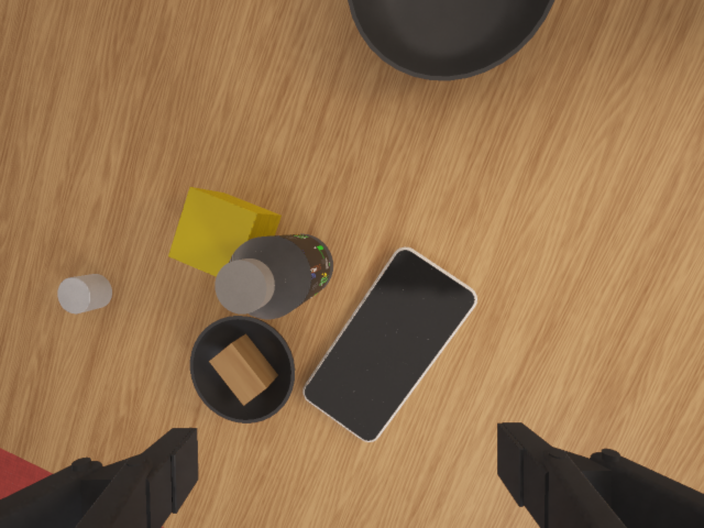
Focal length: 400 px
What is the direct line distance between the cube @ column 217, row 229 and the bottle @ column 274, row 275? About 3.4 in, straight-line.
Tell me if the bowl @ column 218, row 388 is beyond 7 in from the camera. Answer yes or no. Yes.
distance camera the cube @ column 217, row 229 Its depth is about 11.6 in.
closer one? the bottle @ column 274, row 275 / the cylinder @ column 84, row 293 Should be the bottle.
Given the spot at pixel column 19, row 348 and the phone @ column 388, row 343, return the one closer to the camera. The phone @ column 388, row 343, it seems.
